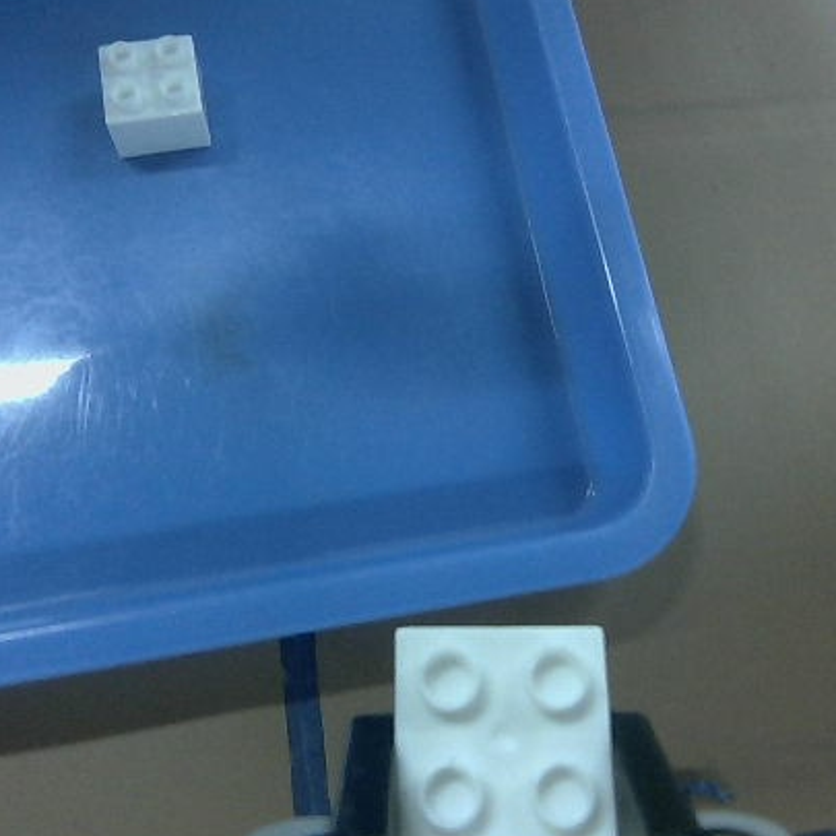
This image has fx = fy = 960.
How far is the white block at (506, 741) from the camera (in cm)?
14.4
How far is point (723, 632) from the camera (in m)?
0.292
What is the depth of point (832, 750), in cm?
28.2
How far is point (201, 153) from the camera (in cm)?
33.7
